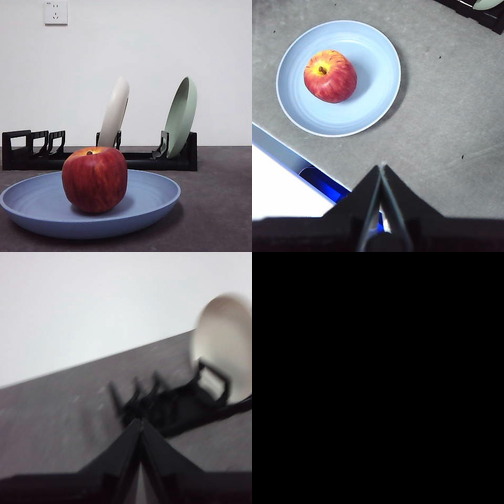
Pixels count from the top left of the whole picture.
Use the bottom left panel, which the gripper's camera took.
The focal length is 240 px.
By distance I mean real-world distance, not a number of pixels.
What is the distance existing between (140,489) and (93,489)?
0.316 metres

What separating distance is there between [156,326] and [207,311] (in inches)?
12.65

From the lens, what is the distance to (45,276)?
2.111 feet

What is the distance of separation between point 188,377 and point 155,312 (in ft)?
0.941

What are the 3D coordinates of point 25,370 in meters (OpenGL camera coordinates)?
(-0.293, 0.022, -0.728)

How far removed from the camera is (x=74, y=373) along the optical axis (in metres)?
0.704

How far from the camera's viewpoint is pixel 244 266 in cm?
78.3

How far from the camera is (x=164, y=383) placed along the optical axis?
0.444 m

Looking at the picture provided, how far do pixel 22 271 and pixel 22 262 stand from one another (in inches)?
0.87

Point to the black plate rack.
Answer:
[178, 406]

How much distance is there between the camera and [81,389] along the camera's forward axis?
619 millimetres

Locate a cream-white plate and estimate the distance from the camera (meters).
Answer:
[231, 346], 0.439 meters

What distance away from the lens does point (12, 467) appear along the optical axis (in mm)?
433

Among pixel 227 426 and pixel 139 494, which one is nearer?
pixel 139 494

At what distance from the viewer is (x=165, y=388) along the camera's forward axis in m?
0.444

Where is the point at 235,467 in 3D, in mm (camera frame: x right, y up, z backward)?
(157, -128, -338)

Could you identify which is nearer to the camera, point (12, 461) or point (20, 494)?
point (20, 494)

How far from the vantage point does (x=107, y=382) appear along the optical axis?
24.57 inches

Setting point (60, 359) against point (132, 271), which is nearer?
point (132, 271)
